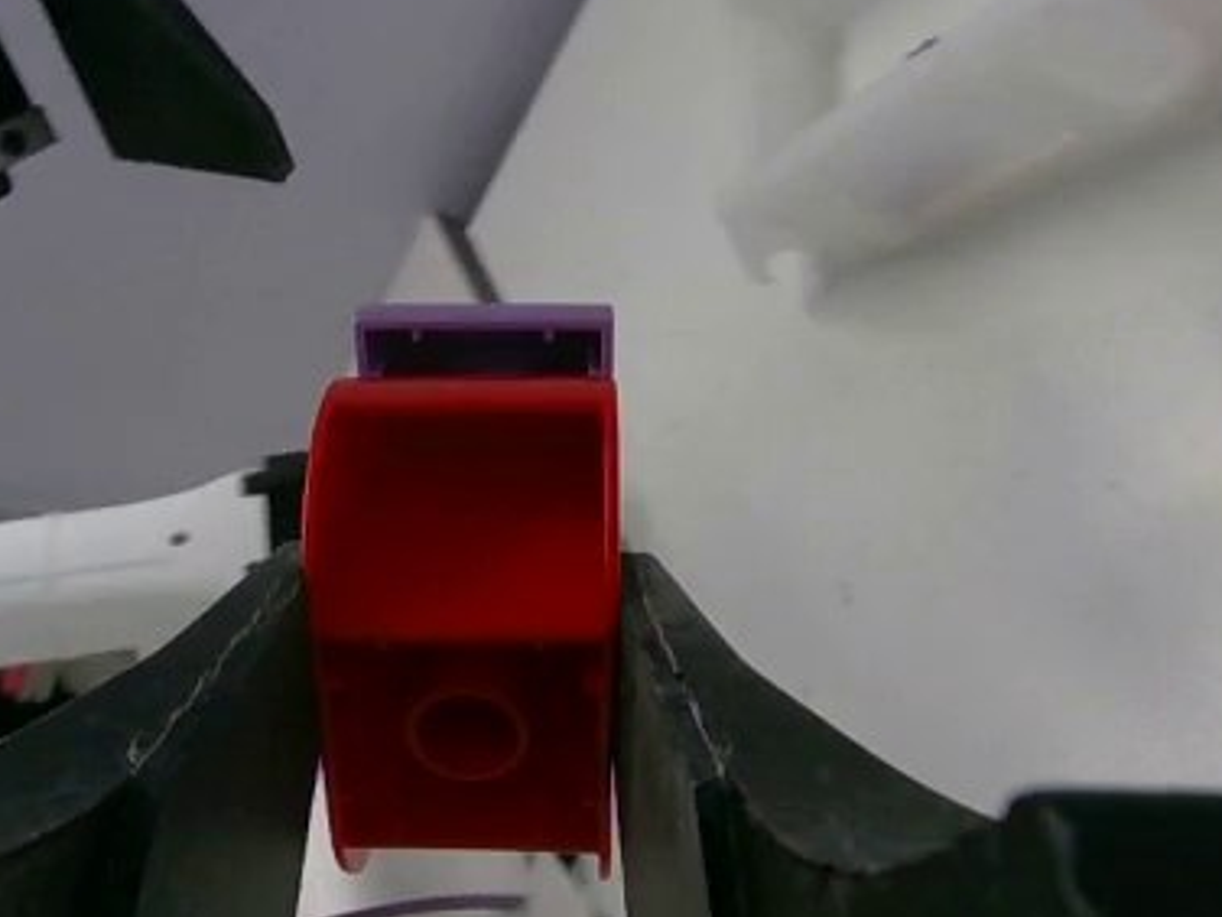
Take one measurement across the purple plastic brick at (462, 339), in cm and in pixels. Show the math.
Actual size ≈ 3.1 cm
Edges: (355, 339), (612, 339)
Size in pixels = 612 - 355 = 257 px
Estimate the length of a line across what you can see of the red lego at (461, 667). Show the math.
Actual size ≈ 5.2 cm
Edges: (461, 378), (461, 847)
Size in pixels = 847 - 378 = 469 px
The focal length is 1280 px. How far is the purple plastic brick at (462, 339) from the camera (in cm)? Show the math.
Depth = focal length * actual size / size in pixels = 1280 * 3.1 / 257 = 15.4 cm
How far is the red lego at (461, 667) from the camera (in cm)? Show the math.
Depth = focal length * actual size / size in pixels = 1280 * 5.2 / 469 = 14.2 cm
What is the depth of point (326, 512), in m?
0.133
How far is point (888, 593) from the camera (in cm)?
44.8
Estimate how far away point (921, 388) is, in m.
0.454
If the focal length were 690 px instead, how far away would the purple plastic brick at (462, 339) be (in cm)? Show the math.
Depth = focal length * actual size / size in pixels = 690 * 3.1 / 257 = 8.3 cm
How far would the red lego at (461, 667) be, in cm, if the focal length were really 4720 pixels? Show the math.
Depth = focal length * actual size / size in pixels = 4720 * 5.2 / 469 = 52.3 cm
